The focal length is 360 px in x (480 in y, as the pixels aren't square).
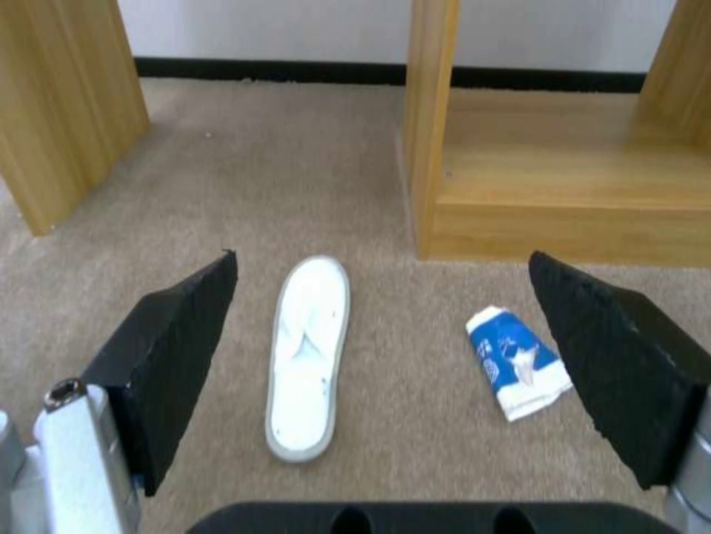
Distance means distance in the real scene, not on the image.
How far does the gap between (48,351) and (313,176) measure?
0.499m

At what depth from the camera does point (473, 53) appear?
3.404 feet

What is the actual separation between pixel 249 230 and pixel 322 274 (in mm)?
199

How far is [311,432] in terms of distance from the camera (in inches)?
16.15

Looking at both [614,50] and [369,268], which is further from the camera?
[614,50]

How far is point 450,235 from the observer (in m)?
0.586

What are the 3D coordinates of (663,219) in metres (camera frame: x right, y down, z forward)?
(0.486, -0.059, 0.562)

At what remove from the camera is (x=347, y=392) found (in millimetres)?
462

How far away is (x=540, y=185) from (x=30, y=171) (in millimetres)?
868

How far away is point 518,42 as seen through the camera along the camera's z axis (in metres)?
1.017

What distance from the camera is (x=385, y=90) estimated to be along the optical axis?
1.074 meters

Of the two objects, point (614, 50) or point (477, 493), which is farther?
point (614, 50)

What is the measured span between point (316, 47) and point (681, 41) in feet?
2.773

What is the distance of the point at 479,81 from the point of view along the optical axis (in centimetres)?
105.4

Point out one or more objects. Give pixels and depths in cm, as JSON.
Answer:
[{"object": "slipper", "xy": [308, 356], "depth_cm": 47.0}]

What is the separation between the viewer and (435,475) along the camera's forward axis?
1.300ft

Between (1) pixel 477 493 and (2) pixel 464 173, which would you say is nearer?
(1) pixel 477 493

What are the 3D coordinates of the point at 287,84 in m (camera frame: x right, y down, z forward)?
(-0.204, -0.417, 1.086)
